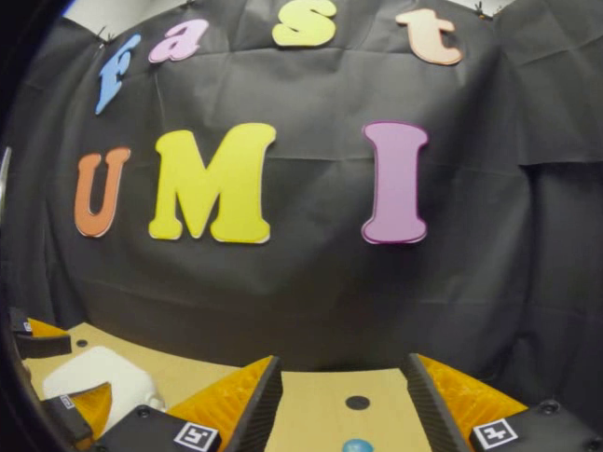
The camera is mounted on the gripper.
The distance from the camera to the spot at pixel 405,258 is 70.0 cm.
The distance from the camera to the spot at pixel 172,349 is 72.7 cm.
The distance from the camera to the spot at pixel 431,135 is 70.3 cm.
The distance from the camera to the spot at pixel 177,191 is 73.7 cm.
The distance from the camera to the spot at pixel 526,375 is 66.3 cm.
